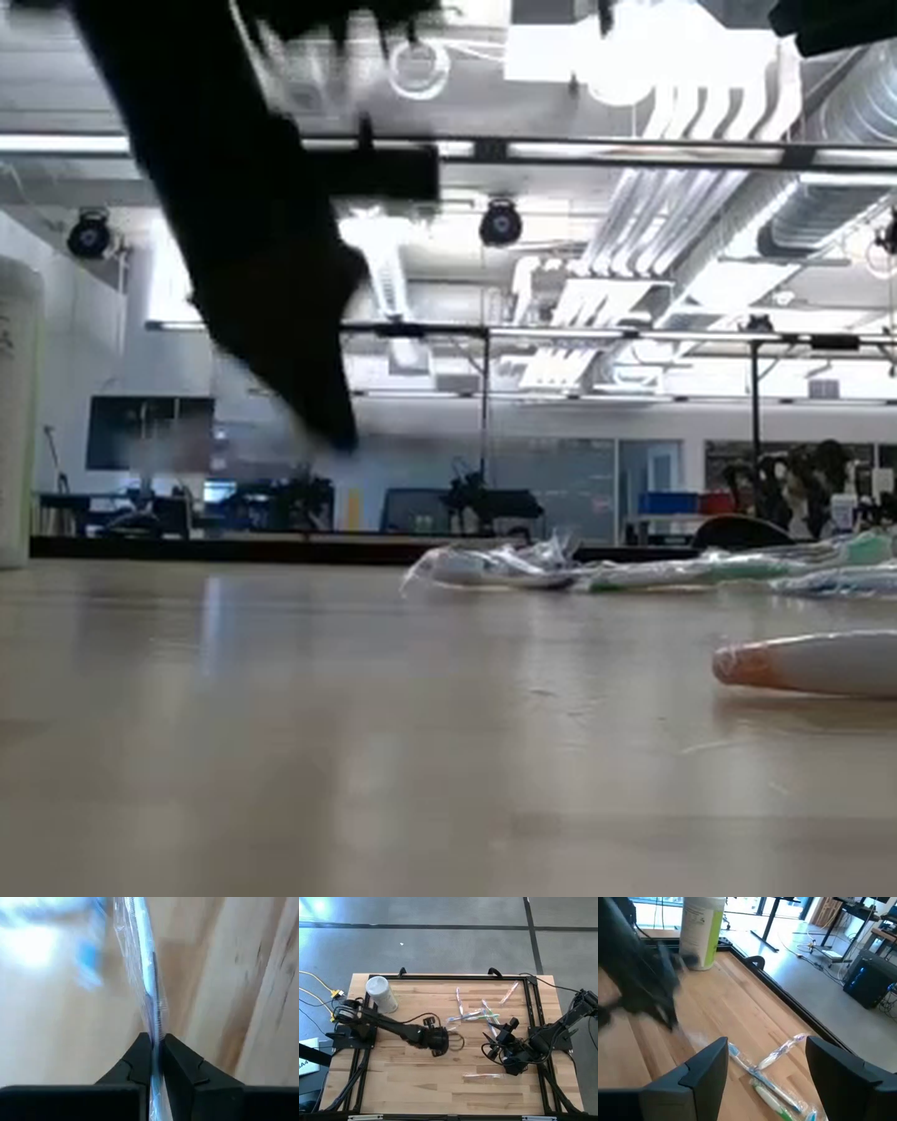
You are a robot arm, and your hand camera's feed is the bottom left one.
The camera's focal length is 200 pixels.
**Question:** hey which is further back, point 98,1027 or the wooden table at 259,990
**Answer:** point 98,1027

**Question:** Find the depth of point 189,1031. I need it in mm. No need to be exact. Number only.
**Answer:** 166

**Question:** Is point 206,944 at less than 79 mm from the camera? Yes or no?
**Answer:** no

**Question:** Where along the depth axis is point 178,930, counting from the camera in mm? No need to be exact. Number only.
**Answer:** 181

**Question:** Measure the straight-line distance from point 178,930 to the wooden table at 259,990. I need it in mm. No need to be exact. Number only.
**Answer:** 84

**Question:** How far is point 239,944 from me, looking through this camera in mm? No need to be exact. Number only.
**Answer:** 164

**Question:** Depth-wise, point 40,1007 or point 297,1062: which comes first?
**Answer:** point 297,1062

